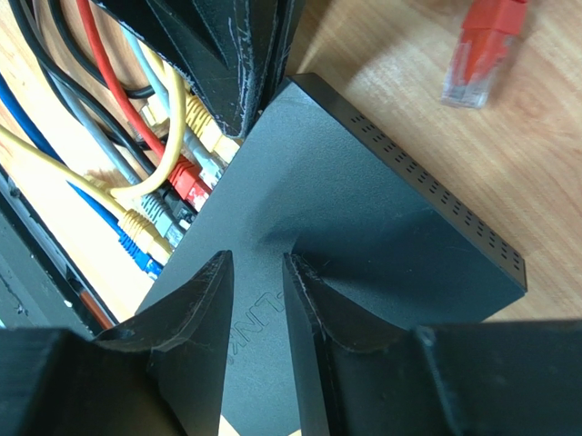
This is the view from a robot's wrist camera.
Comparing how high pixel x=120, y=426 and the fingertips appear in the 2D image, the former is lower.
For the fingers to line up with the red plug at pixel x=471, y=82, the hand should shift 7 cm to the right.
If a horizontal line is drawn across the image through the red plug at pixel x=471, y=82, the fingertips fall below it.
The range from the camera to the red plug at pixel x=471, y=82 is 12 cm.
